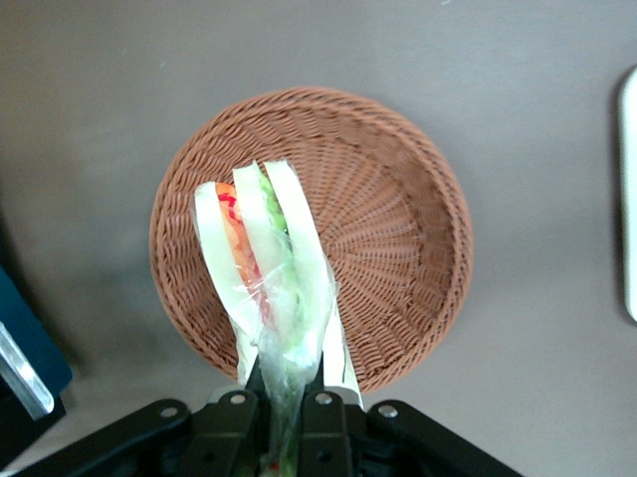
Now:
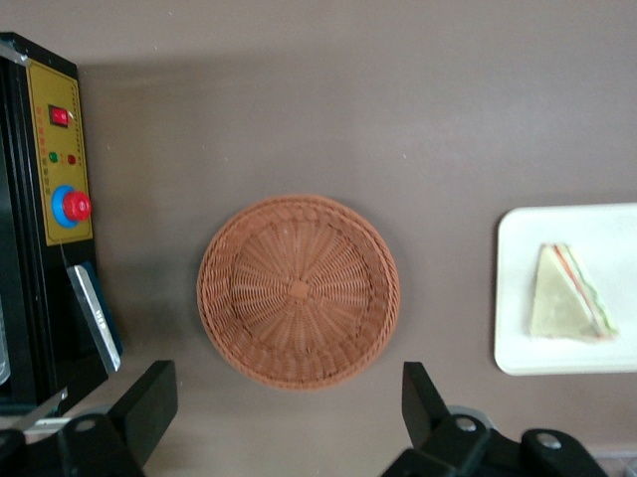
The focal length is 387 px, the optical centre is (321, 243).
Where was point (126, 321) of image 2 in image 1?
[78, 332]
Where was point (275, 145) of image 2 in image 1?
[232, 26]
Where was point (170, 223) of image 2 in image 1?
[103, 181]
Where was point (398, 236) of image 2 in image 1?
[452, 140]
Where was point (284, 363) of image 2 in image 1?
hidden
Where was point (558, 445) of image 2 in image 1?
on the gripper
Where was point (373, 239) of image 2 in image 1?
[416, 145]
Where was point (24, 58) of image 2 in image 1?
out of view
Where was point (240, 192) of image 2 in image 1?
[194, 114]
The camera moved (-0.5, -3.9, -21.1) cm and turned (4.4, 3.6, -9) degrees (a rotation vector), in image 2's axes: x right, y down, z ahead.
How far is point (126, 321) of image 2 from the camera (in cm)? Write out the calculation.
In image 1: (78, 332)
Lens distortion: small
Corrected for the turn = (78, 332) rotated by (-4.4, -3.6, 9) degrees = (24, 325)
Shift in x = 24 - 126 = -102 px
Pixels from centre = 24 - 321 = -297 px
Depth = (focal length × move right - pixels from centre × move ahead) / shift = (387 × (-0.5) - (-297) × (-21.1)) / (-102) = (-193.5 - 6266.7) / (-102) = -6460.2 / (-102) = 63.3 cm
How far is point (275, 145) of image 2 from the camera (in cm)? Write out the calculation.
In image 1: (232, 26)
Lens distortion: small
Corrected for the turn = (232, 26) rotated by (-4.4, -3.6, 9) degrees = (242, 48)
Shift in y = 48 - 145 = -97 px
Pixels from centre = 48 - 243 = -195 px
Depth = (focal length × move down - pixels from centre × move ahead) / shift = (387 × (-3.9) - (-195) × (-21.1)) / (-97) = (-1509.3 - 4114.5) / (-97) = -5623.8 / (-97) = 58.0 cm
